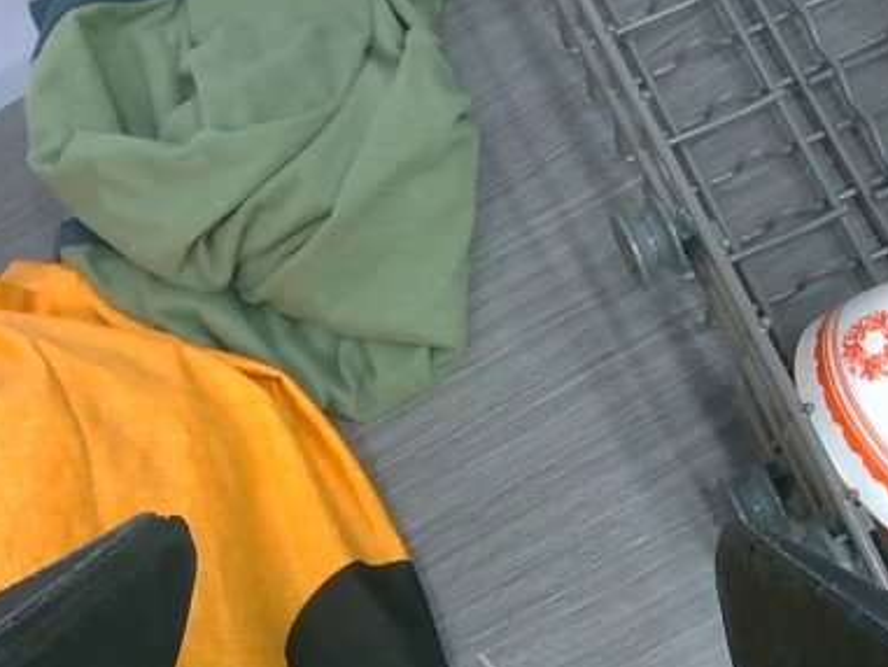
Question: From the tips of the fingers, how far forward along the approach axis is the green cloth near 255,131?
Answer: 232 mm.

Question: Is the green cloth near 255,131 left or right of the gripper, and by how much?
Answer: 79 mm to the left.

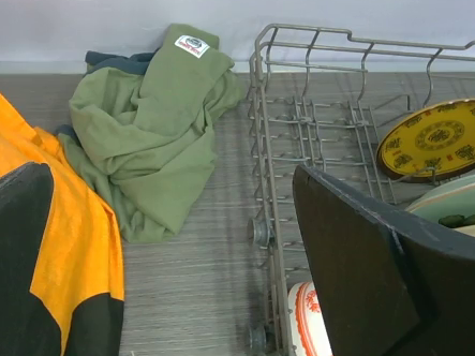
Question: From the tips of the fingers, how far forward along the approach axis is the green cloth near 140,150?
Answer: 197 mm.

Question: Is the green cloth left or right of the gripper, and by how much?
Answer: 40 mm to the left.

